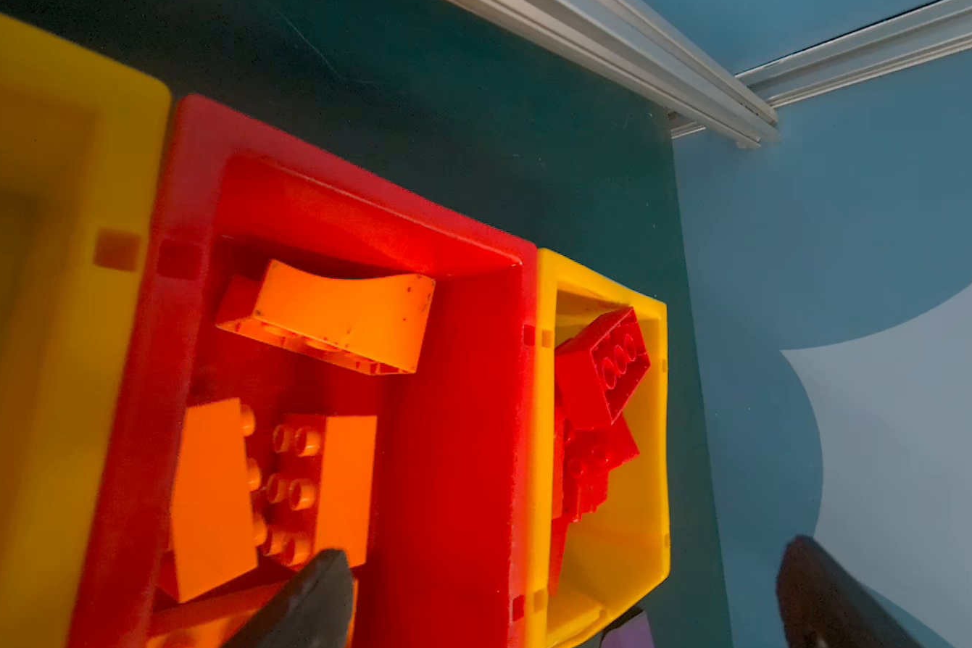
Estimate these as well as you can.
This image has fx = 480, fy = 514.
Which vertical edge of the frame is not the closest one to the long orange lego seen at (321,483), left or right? right
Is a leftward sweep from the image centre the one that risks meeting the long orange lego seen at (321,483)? yes
